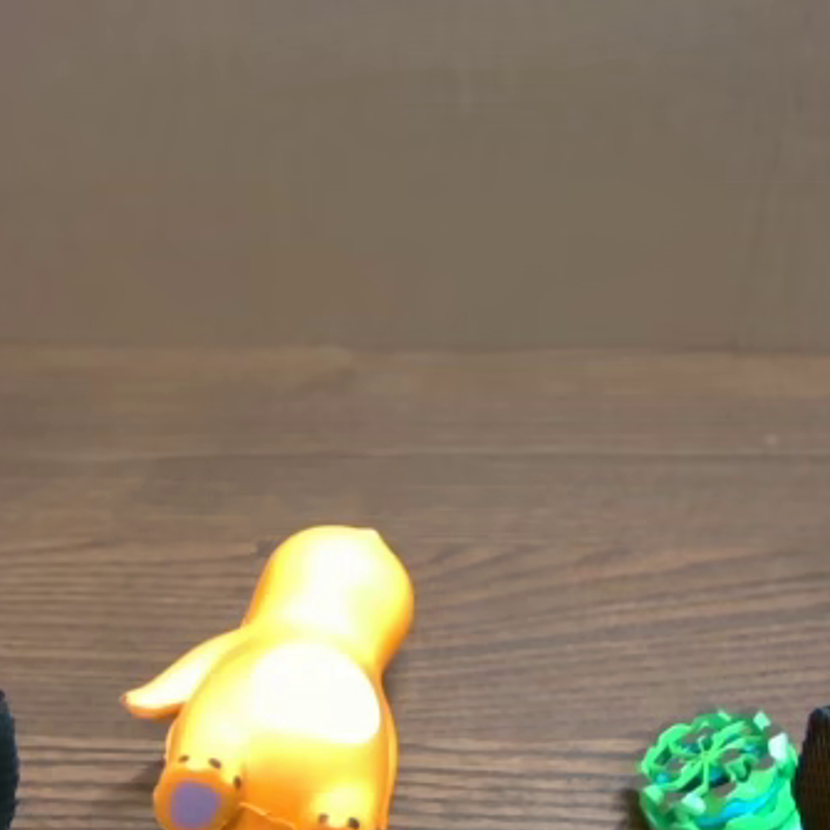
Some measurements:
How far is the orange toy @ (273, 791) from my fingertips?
~14.0 centimeters.
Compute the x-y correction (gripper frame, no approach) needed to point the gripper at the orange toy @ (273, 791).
Left by 3.7 centimeters; down by 10.7 centimeters.
